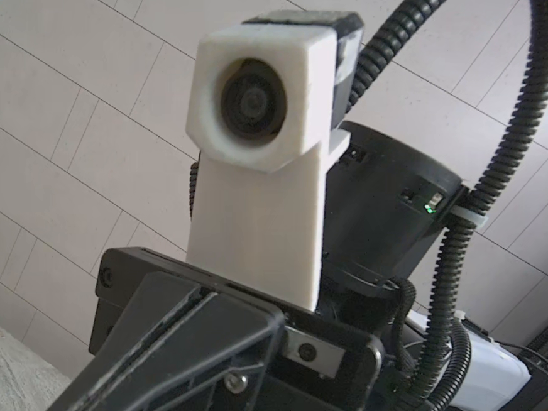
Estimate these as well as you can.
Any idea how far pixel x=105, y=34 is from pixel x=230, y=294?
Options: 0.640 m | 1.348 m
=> 0.640 m
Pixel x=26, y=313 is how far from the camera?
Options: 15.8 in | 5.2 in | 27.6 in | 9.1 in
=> 27.6 in
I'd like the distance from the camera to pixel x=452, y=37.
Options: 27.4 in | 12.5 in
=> 27.4 in
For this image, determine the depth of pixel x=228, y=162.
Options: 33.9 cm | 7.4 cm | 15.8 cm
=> 15.8 cm
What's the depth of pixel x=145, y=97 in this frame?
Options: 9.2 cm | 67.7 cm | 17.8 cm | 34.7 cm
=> 67.7 cm
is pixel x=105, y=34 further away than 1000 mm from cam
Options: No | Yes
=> No
